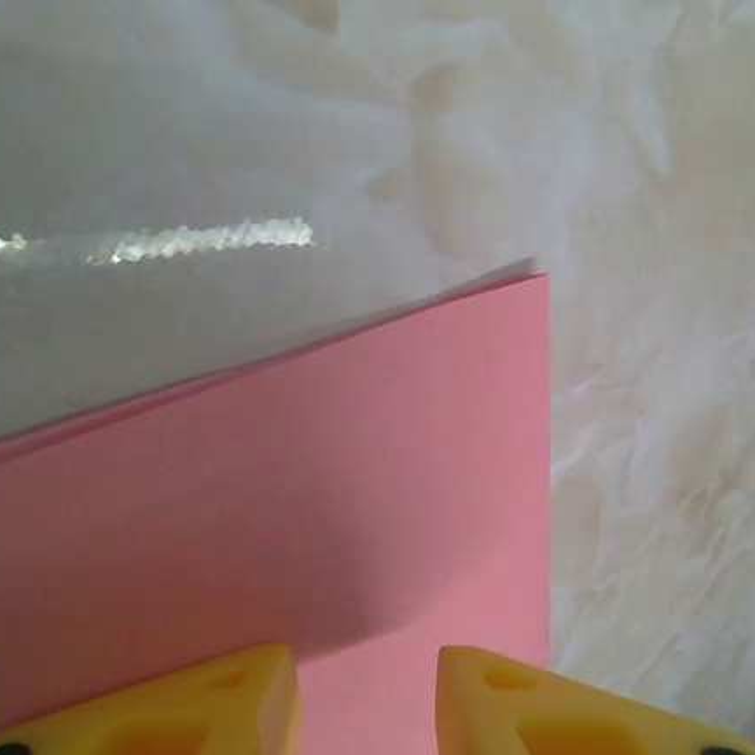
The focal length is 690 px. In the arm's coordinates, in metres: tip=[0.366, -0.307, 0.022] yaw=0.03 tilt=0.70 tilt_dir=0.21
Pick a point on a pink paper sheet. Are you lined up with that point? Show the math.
Pink paper sheet: pixel (336, 498)
Going straight down, the gripper lands at: (344, 660)
Error right in the image ≈ -0.001 m
Error up in the image ≈ 0.026 m
Image right, in the arm's axes = (cos(yaw), sin(yaw)) = (cos(0.03), sin(0.03)) = (1.000, 0.030)
Image up, in the arm's axes = (-sin(yaw), cos(yaw)) = (-0.030, 1.000)
Move = error right · image right + error up · image up = -0.001 · (1.000, 0.030) + 0.026 · (-0.030, 1.000) = (-0.002, 0.026) m
New position = tip + move = (0.366, -0.307) + (-0.002, 0.026) = (0.364, -0.281) m
Length of the move = √((-0.002)² + 0.026²) = 0.026 m
Lined up (within 0.02 m)? 0.026 ≥ 0.02, so no
